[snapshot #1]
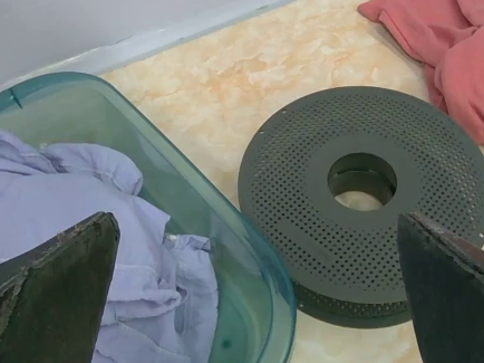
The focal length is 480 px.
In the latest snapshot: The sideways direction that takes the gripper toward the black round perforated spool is right.
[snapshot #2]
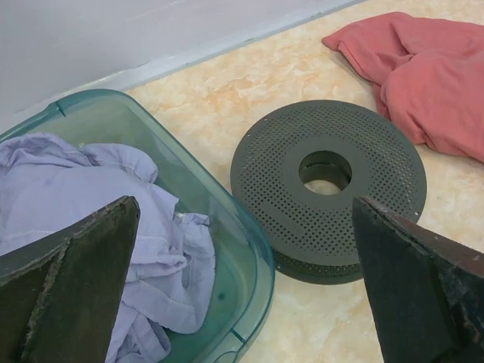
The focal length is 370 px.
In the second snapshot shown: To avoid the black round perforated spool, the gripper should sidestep left.
